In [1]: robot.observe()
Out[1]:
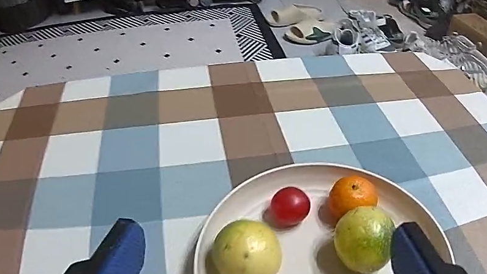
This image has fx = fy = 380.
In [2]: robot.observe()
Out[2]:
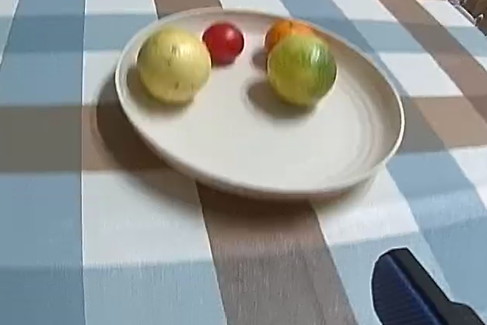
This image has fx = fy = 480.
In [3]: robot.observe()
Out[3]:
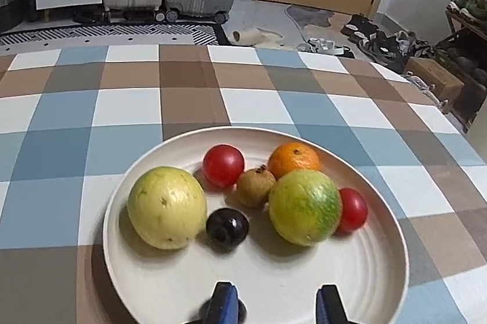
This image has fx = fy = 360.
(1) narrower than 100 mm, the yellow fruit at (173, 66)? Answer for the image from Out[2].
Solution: yes
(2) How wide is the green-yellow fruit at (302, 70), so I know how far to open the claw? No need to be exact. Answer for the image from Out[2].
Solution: 61 mm
